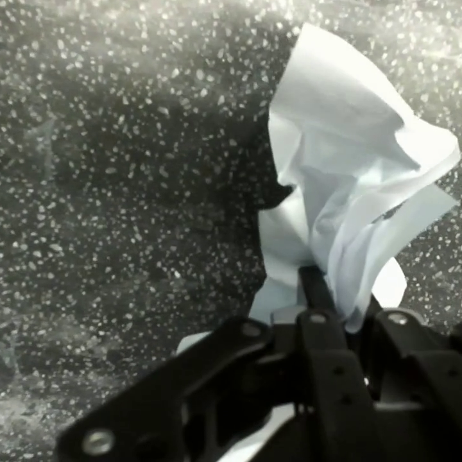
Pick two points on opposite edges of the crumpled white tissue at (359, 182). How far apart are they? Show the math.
Actual size ≈ 8.0 cm
Edges: (347, 319), (371, 61)
Size in the image = √((371 − 347)² + (319 − 61)²) = 259 px
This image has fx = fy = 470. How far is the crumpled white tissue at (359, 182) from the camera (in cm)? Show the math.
Distance = focal length × actual size ÷ size in the image = 470 × 8.0 ÷ 259 = 14.5 cm
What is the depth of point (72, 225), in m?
0.176
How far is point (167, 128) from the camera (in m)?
0.168
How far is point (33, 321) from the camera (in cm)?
18.7
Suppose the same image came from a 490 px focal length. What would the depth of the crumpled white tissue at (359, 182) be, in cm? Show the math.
Distance = focal length × actual size ÷ size in the image = 490 × 8.0 ÷ 259 = 15.1 cm
